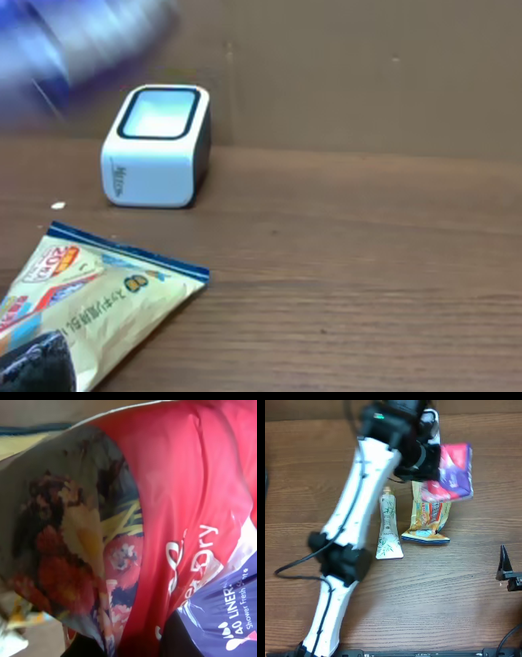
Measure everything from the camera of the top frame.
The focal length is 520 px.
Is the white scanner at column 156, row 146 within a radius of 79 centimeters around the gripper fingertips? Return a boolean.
True
